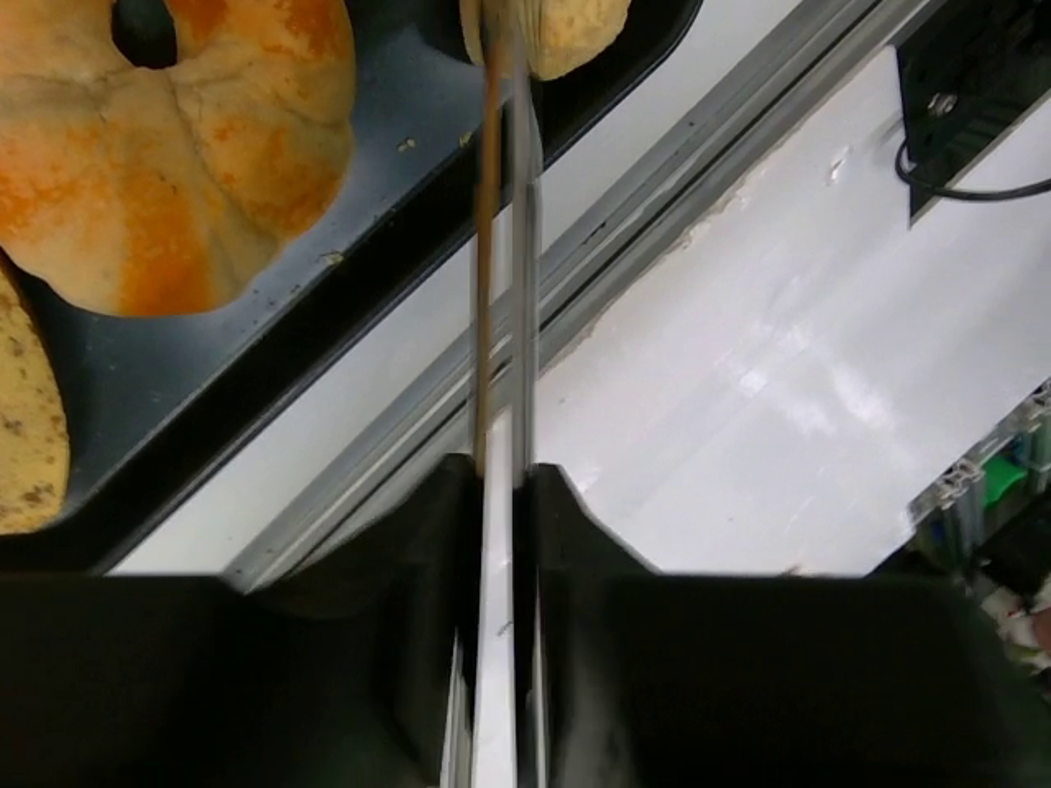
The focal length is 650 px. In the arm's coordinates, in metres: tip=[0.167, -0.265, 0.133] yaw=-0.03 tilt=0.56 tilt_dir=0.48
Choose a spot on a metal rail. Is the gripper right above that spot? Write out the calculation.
Metal rail: pixel (657, 230)
Spot straight below the gripper: (369, 296)
Error right in the picture ≈ 0.139 m
Error up in the picture ≈ -0.007 m (as if seen from straight overhead; perspective puts the point's pixel above the landing spot)
Picture right, in the arm's axes = (cos(yaw), sin(yaw)) = (cos(-0.03), sin(-0.03)) = (1.000, -0.030)
Picture up, in the arm's axes = (-sin(yaw), cos(yaw)) = (0.030, 1.000)
Move = error right * picture right + error up * picture up = 0.139 * (1.000, -0.030) + (-0.007) * (0.030, 1.000) = (0.139, -0.011) m
Target = tip + move = (0.167, -0.265) + (0.139, -0.011) = (0.306, -0.276) m
Distance to move = sqrt(0.139^2 + (-0.011)^2) = 0.139 m
Lined up (within 0.02 m)? 0.139 >= 0.02, so no
